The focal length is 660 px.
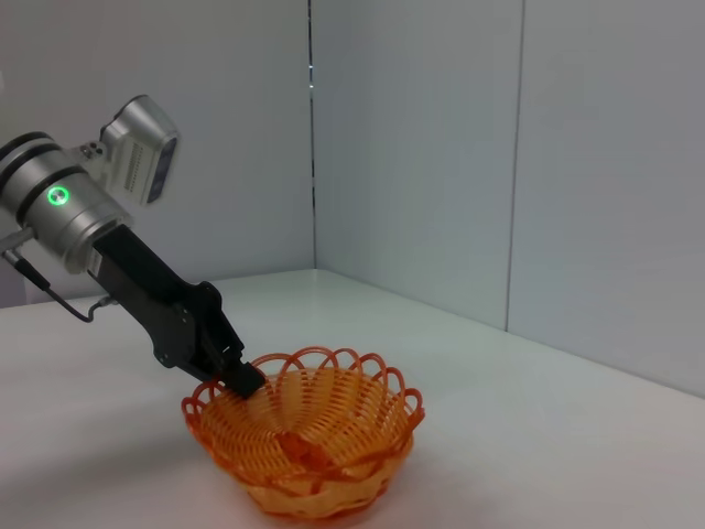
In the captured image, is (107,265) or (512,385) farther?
(512,385)

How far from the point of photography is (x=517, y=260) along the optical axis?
0.693 meters

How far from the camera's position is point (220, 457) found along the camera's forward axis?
381 mm

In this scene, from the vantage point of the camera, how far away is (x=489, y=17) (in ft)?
2.273

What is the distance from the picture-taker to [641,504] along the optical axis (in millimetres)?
386

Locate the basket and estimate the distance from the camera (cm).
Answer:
(303, 446), 42.9 cm

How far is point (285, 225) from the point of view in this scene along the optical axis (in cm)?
103.9

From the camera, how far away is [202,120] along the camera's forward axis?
3.083 feet

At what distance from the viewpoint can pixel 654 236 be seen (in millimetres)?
556

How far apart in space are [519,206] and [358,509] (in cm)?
39.8

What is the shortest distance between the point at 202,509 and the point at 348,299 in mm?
496

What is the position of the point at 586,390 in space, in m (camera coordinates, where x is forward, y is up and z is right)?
(0.555, -0.103, 0.187)

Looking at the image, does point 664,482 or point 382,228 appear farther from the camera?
point 382,228

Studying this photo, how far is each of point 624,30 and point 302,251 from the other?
615 mm

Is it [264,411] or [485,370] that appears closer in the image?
[264,411]

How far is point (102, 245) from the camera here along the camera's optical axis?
15.78 inches

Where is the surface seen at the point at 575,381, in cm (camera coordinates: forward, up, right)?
(57.5, -9.9, 18.5)

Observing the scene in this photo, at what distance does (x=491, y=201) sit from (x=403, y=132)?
0.592ft
